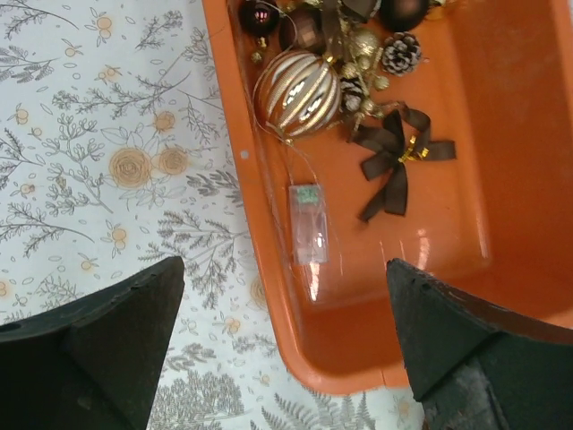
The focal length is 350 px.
- Say the depth of the orange tray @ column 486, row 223. A rough figure will do.
- 15 inches
- Side offset from my fingertips to the orange tray? A rough figure will do.
- right 9 inches
- The dark ball @ column 260, row 18 within 7 inches of the fingers' ends?
- no
- Would the hand remain short of the gold striped ball @ column 297, row 94 following a 4 inches forward move along its axis?
- yes
